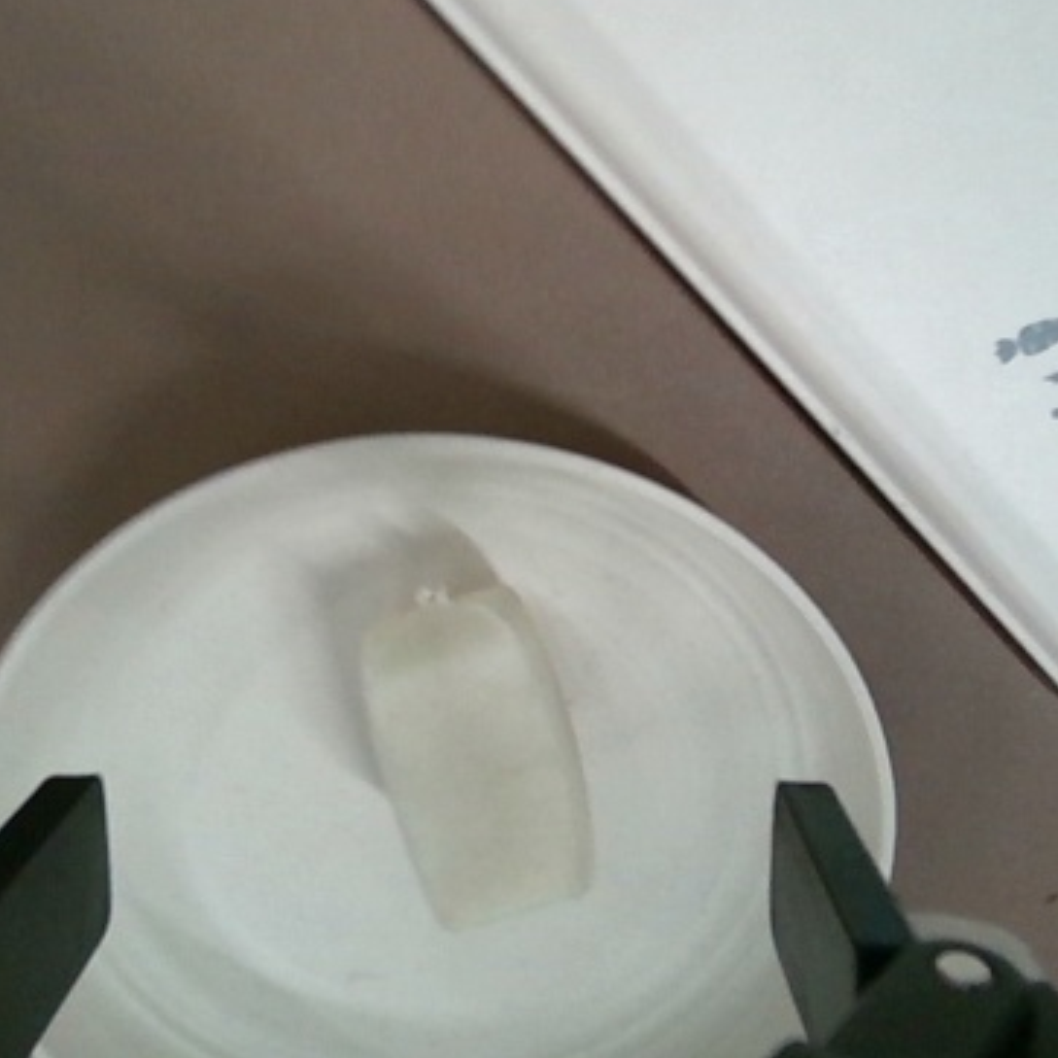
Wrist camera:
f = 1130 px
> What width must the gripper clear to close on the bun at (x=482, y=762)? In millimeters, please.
41 mm.
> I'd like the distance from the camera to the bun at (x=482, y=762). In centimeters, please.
22.3 cm.
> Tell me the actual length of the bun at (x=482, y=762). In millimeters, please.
67 mm.
